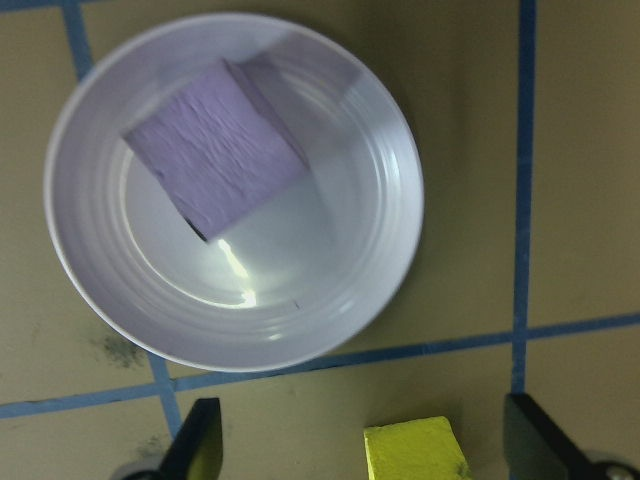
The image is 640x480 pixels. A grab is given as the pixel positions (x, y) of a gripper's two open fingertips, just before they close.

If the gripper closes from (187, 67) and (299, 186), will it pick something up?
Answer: Yes

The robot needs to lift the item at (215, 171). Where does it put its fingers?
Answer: [[160, 193], [290, 95]]

